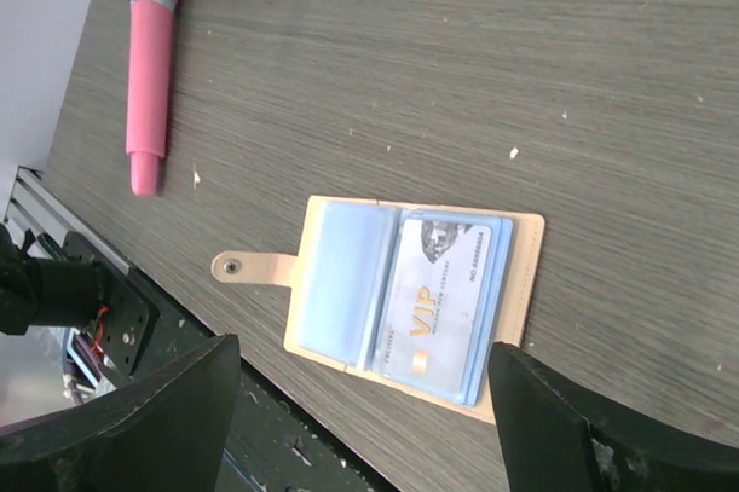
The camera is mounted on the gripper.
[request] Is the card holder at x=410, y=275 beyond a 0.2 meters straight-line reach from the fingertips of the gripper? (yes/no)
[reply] no
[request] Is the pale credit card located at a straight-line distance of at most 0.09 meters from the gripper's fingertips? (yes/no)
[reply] no
